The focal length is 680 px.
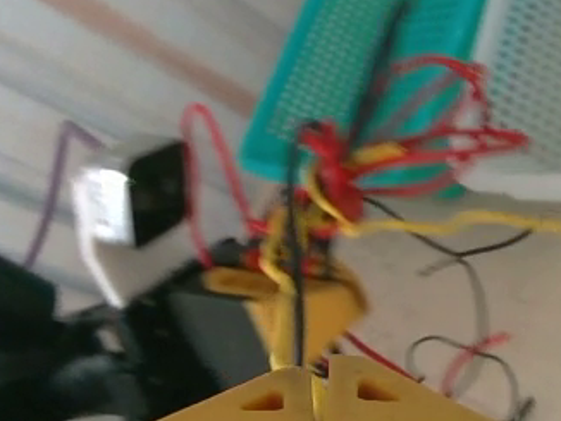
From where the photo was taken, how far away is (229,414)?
3.07 inches

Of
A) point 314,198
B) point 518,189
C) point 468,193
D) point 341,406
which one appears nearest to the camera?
point 341,406

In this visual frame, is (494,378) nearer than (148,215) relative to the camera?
No

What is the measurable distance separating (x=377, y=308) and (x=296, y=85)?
0.859 feet

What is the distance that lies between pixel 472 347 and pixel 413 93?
265 mm

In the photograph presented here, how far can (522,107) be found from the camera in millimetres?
500

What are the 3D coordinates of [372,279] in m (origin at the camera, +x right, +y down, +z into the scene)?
(0.088, 0.064, 0.648)

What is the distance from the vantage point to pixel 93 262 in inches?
11.80

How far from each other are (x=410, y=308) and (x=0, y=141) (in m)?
0.48

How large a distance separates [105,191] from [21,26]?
1.813ft

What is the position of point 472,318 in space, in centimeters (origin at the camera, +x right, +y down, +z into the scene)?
(15.3, 8.6, 54.2)

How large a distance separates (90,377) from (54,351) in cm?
2.2

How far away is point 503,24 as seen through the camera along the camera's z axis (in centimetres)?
49.8

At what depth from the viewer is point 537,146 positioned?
19.73 inches

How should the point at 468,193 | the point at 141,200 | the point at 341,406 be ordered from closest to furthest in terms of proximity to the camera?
the point at 341,406
the point at 141,200
the point at 468,193

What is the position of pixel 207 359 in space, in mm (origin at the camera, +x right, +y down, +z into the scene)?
(-30, 61, 288)

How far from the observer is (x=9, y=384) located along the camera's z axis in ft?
1.10

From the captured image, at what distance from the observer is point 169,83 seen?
2.804ft

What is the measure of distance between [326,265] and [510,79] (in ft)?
0.97

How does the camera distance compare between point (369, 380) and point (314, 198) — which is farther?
point (314, 198)

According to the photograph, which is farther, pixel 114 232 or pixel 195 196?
pixel 195 196

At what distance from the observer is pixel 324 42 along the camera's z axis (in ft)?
2.44

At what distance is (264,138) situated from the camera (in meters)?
0.72
